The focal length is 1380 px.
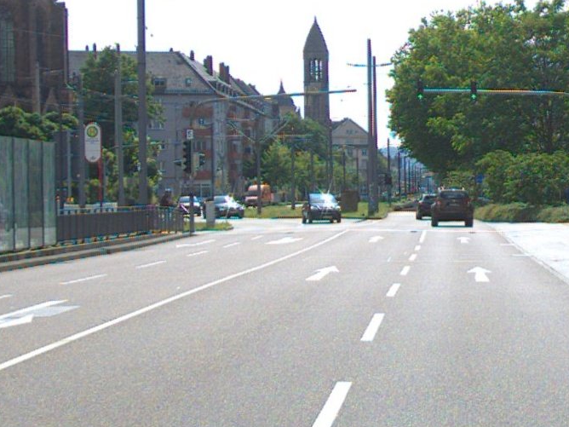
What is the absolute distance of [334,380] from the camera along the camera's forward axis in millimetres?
11249

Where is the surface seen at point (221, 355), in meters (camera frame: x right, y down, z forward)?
(-0.56, 1.24, 12.87)

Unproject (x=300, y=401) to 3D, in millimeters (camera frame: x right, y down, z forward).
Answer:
(119, 1304, 10186)

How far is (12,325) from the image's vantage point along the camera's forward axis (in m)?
16.7

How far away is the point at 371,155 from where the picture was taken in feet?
262

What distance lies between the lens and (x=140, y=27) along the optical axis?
49.4m

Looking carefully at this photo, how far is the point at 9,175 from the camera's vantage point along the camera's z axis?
113 ft

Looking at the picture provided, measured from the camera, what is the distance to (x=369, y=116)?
80.1m

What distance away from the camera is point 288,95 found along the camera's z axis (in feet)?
192

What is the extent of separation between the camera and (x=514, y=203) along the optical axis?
236 feet

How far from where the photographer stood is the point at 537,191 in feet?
221
